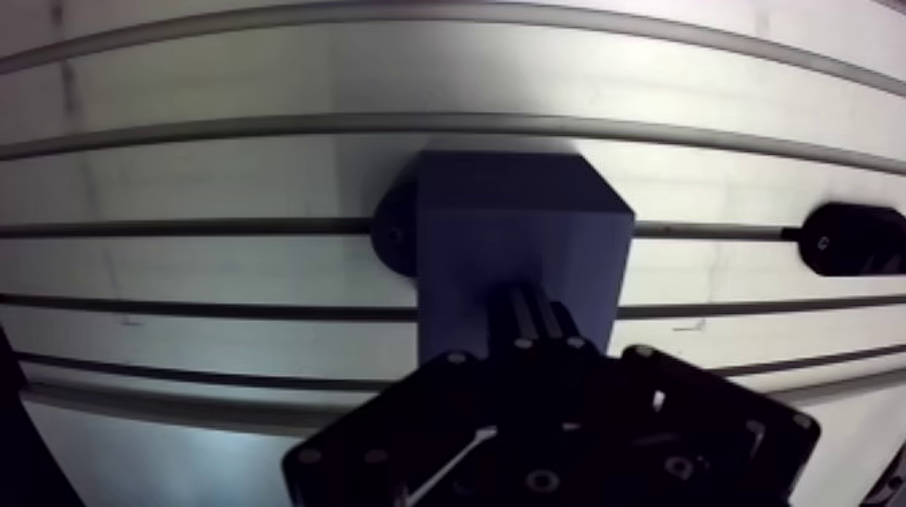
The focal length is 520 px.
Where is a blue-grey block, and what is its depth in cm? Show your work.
Location: (526, 220)
Opposite edges: (416, 257), (627, 252)
Apparent size = √((627 − 416)² + (257 − 252)²) = 211 px
True size ≈ 7.3 cm
Distance = focal length × true size ÷ apparent size = 520 × 7.3 ÷ 211 = 18.0 cm
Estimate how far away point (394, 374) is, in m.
0.286
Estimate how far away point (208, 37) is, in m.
0.199
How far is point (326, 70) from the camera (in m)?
0.210
